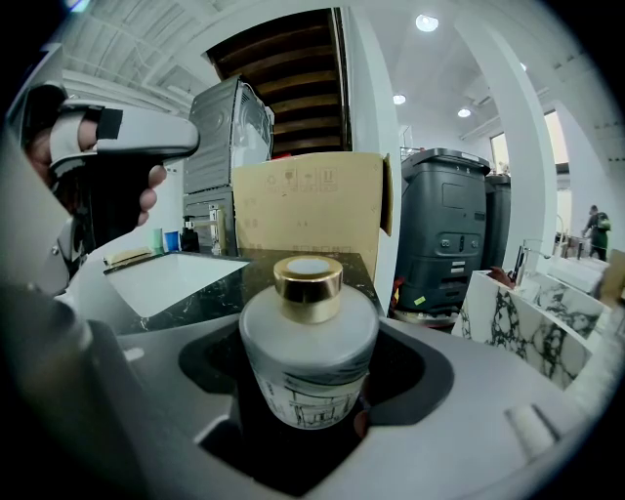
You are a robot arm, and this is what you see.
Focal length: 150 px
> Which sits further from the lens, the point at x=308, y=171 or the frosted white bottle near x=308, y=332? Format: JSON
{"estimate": "point at x=308, y=171"}
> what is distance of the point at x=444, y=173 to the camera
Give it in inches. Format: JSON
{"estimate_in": 22.5}
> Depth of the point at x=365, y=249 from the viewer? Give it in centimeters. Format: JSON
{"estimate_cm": 46.1}
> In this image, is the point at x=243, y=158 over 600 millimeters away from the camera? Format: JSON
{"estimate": true}
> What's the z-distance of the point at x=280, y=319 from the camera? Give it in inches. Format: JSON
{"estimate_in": 2.9}
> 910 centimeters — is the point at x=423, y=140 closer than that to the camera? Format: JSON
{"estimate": true}
